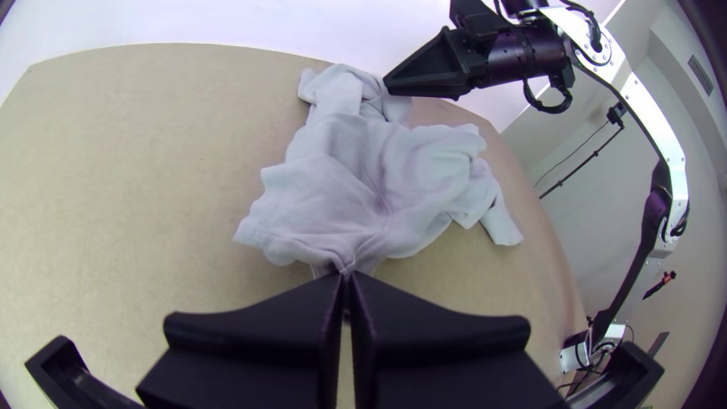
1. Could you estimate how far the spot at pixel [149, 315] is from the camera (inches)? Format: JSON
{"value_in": 5.2}
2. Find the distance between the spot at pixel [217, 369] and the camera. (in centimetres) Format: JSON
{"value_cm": 3.6}
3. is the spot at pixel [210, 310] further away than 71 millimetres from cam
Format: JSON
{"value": true}
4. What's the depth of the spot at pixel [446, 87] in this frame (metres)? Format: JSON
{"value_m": 0.230}
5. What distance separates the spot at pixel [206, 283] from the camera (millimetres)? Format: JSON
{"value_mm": 167}
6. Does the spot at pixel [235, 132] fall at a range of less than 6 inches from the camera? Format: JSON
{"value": false}
